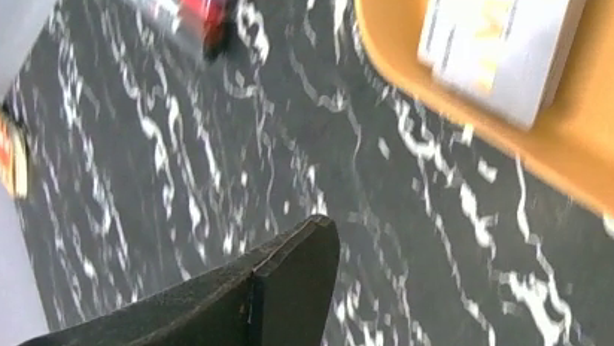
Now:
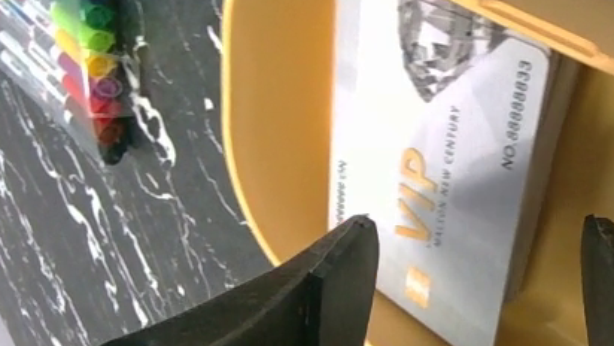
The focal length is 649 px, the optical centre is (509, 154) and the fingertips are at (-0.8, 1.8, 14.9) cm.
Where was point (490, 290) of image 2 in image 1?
[541, 65]
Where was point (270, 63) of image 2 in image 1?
out of view
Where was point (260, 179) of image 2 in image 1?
[376, 18]
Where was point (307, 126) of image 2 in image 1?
out of view
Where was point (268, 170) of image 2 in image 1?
[382, 13]
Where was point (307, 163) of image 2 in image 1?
[407, 11]
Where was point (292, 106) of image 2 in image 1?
out of view
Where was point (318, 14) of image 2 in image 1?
out of view
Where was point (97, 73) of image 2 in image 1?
out of view
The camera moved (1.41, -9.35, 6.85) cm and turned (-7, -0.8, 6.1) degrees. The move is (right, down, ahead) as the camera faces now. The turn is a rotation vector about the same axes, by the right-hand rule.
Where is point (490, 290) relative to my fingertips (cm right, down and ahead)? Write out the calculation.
Same point in image 1: (541, 65)
Lens distortion: small
With the camera's turn undone = (541, 65) rotated by (7, 0.8, -6.1) degrees = (537, -21)
Shift in y = -21 - 290 = -311 px
Pixels from centre = -21 - 154 = -175 px
Depth = (focal length · move down - pixels from centre · move ahead) / shift = (649 · (-9.35) - (-175) · 6.85) / (-311) = (-6068.15 - (-1198.75)) / (-311) = -4869.4 / (-311) = 15.7 cm
Right of the camera = (x - centre x) · depth / focal length = (490 - 509) · 15.7 / 649 = -0.5 cm
Down from the camera = (y - centre y) · depth / focal length = (290 - 154) · 15.7 / 649 = 3.3 cm
Offset = (right, down, depth) - fingertips = (-0.5, 3.3, 15.7) - (-0.8, 1.8, 14.9) = (0.3, 1.5, 0.8) cm
Would the fingertips close on that exact spot? maybe
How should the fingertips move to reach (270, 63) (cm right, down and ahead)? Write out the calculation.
Same point in image 1: out of view, so can't triangulate
Depth by eye ≈ 17.8 cm
Right of the camera = (x - centre x) · depth / focal length = (270 - 509) · 17.8 / 649 = -6.6 cm
Down from the camera = (y - centre y) · depth / focal length = (63 - 154) · 17.8 / 649 = -2.5 cm
Offset = (right, down, depth) - fingertips = (-6.6, -2.5, 17.8) - (-0.8, 1.8, 14.9) = (-5.8, -4.3, 2.9) cm
Would the fingertips close on that exact spot? no
